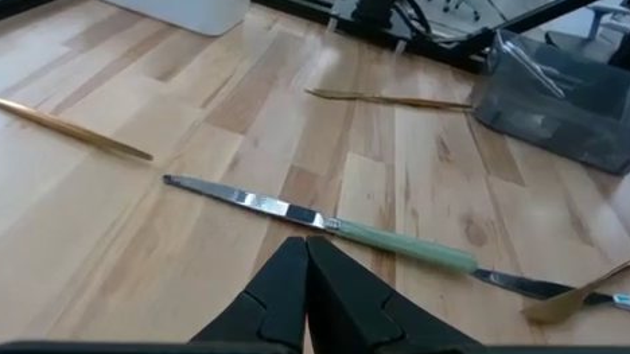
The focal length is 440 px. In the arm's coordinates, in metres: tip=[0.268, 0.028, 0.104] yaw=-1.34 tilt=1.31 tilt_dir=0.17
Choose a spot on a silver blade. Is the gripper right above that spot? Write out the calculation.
Silver blade: at (237, 197)
Spot straight below the gripper: below the picture
Gap right in the picture ≈ -0.010 m
Gap up in the picture ≈ 0.165 m
Picture right, in the arm's axes = (cos(yaw), sin(yaw)) = (cos(-1.34), sin(-1.34)) = (0.229, -0.973)
Picture up, in the arm's axes = (-sin(yaw), cos(yaw)) = (0.973, 0.229)
Move = gap right × picture right + gap up × picture up = -0.010 × (0.229, -0.973) + 0.165 × (0.973, 0.229) = (0.158, 0.048) m
Goal = tip + move = (0.268, 0.028) + (0.158, 0.048) = (0.426, 0.076) m
Distance to move = √(0.158² + 0.048²) = 0.165 m
Lined up (within 0.02 m)? 0.165 ≥ 0.02, so no
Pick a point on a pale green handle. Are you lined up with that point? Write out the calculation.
Pale green handle: at (432, 252)
Spot straight below the gripper: below the picture
Gap right in the picture ≈ 0.124 m
Gap up in the picture ≈ 0.134 m
Picture right, in the arm's axes = (cos(yaw), sin(yaw)) = (cos(-1.34), sin(-1.34)) = (0.229, -0.973)
Picture up, in the arm's axes = (-sin(yaw), cos(yaw)) = (0.973, 0.229)
Move = gap right × picture right + gap up × picture up = 0.124 × (0.229, -0.973) + 0.134 × (0.973, 0.229) = (0.159, -0.090) m
Goal = tip + move = (0.268, 0.028) + (0.159, -0.090) = (0.427, -0.062) m
Distance to move = √(0.159² + (-0.090)²) = 0.183 m
Lined up (within 0.02 m)? 0.183 ≥ 0.02, so no
